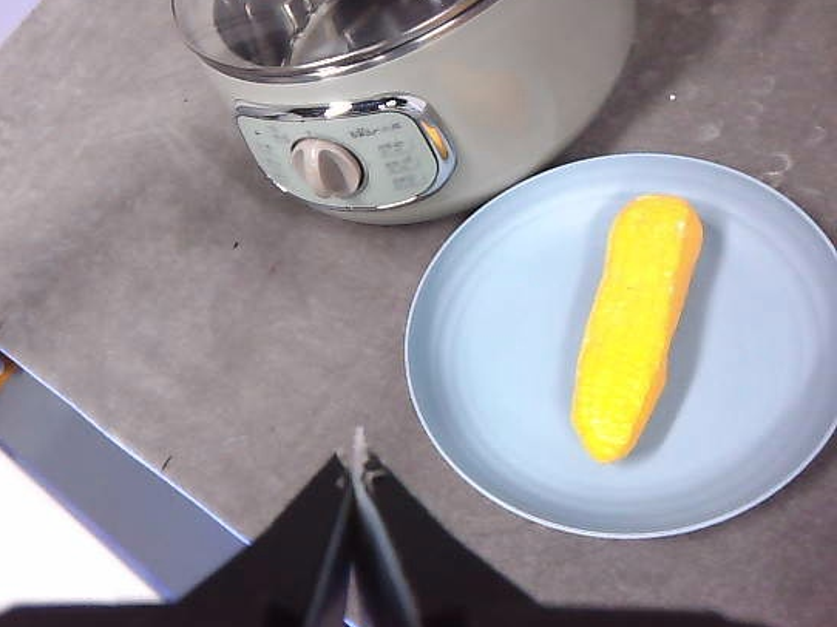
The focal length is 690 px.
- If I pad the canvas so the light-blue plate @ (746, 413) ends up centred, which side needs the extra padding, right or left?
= right
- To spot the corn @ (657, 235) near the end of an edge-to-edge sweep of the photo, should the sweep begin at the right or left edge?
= left
